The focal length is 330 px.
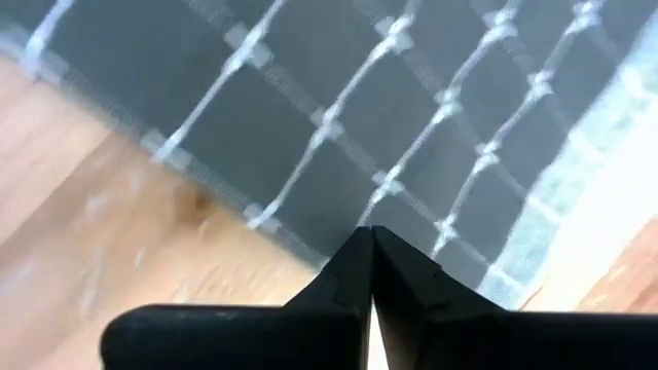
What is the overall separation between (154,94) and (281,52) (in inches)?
1.48

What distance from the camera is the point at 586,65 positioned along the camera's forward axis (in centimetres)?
14.2

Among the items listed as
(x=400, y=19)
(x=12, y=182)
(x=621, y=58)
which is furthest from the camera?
(x=621, y=58)

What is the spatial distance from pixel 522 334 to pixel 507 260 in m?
0.135

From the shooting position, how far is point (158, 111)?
9.3 centimetres

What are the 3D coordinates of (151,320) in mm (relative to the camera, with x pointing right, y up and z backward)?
(-19, -14, -35)

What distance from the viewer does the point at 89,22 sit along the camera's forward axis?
0.083 metres

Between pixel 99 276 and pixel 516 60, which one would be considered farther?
pixel 516 60

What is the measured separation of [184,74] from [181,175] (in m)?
0.029

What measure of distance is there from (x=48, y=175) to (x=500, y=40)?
0.152m

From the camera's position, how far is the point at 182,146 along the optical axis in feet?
0.318

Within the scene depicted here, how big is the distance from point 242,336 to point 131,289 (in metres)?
0.085

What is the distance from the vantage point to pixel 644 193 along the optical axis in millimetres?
180

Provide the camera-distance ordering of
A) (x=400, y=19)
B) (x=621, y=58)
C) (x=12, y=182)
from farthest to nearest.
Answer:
(x=621, y=58) → (x=400, y=19) → (x=12, y=182)

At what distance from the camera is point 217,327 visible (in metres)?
0.035

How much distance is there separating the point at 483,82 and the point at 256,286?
112 mm

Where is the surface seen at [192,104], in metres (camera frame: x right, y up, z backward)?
(-0.040, 0.024, -0.095)

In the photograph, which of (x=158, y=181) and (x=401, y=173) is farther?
(x=401, y=173)

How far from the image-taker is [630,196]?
176mm

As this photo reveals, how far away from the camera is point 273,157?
10.6 cm

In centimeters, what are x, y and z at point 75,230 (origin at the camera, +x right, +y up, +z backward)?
(-7.1, -1.2, -9.2)

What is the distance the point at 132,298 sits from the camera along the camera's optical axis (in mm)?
102

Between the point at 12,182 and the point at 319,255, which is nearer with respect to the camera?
the point at 12,182
